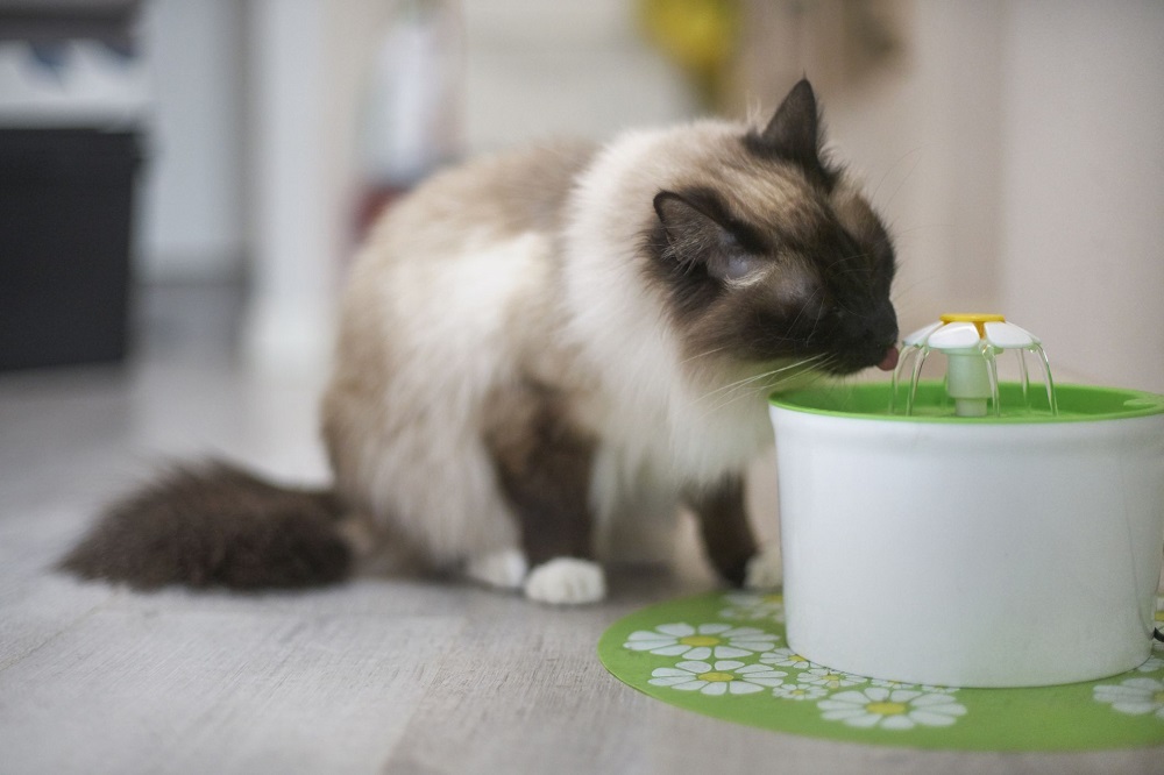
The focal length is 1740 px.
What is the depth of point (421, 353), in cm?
96.8
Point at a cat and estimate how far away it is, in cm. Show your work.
Pixel: (551, 365)
Endpoints: (85, 575), (871, 208)
Size in pixels = sqrt((871 - 85)**2 + (575 - 208)**2) = 867 px
True size ~ 47.0 cm
Depth = focal length * true size / size in pixels = 1740 * 47.0 / 867 = 94.3 cm
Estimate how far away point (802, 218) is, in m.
0.849
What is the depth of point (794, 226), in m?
0.845
